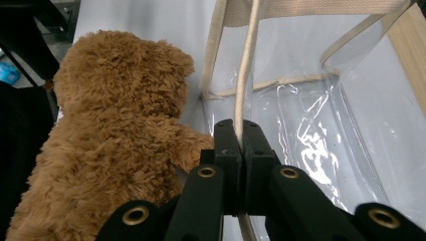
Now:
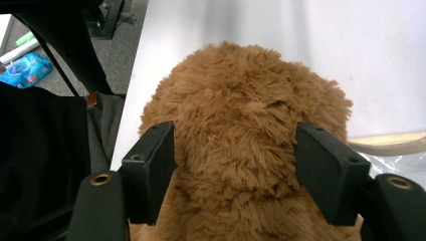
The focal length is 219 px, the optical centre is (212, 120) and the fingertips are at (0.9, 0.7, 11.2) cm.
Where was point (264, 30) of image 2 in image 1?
[173, 24]
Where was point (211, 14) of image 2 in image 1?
[132, 13]
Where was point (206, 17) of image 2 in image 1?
[129, 15]
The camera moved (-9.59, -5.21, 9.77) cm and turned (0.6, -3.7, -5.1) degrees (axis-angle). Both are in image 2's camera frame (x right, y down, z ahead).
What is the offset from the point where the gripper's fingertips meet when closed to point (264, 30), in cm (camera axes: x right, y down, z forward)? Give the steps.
Match in image 1: (173, 24)
Lens distortion: small
With the camera's turn undone = (173, 24) rotated by (-0.6, 3.7, 5.1) degrees = (196, 25)
Disparity in x = 196 - 264 = -68 px
Pixels from centre = 196 - 212 = -16 px
Depth = (focal length · move right - pixels from centre · move ahead) / disparity = (219 · (-9.59) - (-16) · 9.77) / (-68) = (-2100.21 - (-156.32)) / (-68) = -1943.89 / (-68) = 28.6 cm
Right of the camera = (x - centre x) · depth / focal length = (264 - 212) · 28.6 / 219 = 6.8 cm
Down from the camera = (y - centre y) · depth / focal length = (30 - 120) · 28.6 / 219 = -11.8 cm
Offset = (right, down, depth) - fingertips = (6.8, -11.8, 28.6) - (0.9, 0.7, 11.2) = (5.9, -12.5, 17.4) cm
Would closing now pinch that exact spot? no
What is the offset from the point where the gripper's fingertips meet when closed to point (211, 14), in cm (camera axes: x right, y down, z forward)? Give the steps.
Match in image 1: (132, 13)
Lens distortion: small
With the camera's turn undone = (132, 13) rotated by (-0.6, 3.7, 5.1) degrees = (157, 12)
Disparity in x = 157 - 211 = -54 px
Pixels from centre = 157 - 212 = -55 px
Depth = (focal length · move right - pixels from centre · move ahead) / disparity = (219 · (-9.59) - (-55) · 9.77) / (-54) = (-2100.21 - (-537.35)) / (-54) = -1562.86 / (-54) = 28.9 cm
Right of the camera = (x - centre x) · depth / focal length = (211 - 212) · 28.9 / 219 = -0.1 cm
Down from the camera = (y - centre y) · depth / focal length = (14 - 120) · 28.9 / 219 = -14.0 cm
Offset = (right, down, depth) - fingertips = (-0.1, -14.0, 28.9) - (0.9, 0.7, 11.2) = (-1.0, -14.7, 17.7) cm
Would closing now pinch that exact spot? no
